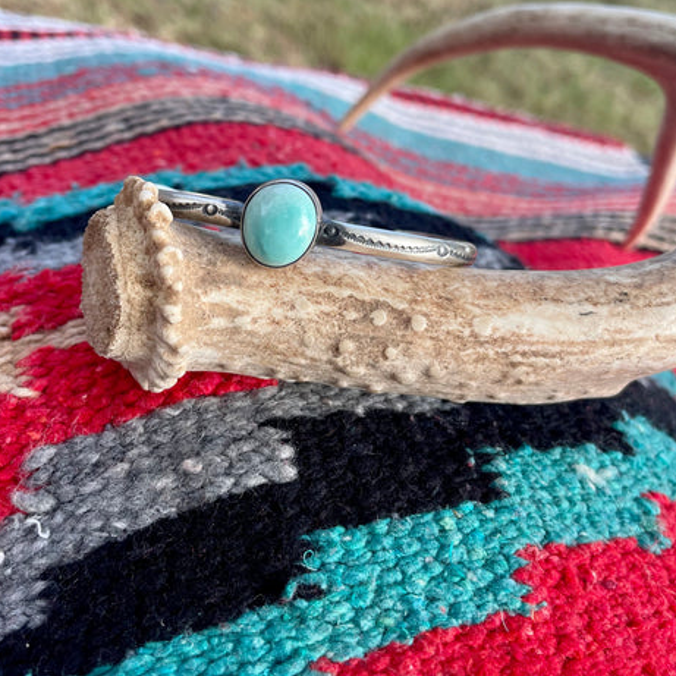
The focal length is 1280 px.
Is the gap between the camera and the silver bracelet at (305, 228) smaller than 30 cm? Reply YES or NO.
YES
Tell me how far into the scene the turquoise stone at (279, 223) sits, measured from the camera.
About 22.1 cm
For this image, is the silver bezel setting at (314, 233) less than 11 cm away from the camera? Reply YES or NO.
NO
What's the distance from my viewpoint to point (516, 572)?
About 23.0 cm
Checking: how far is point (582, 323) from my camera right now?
About 23.3 cm
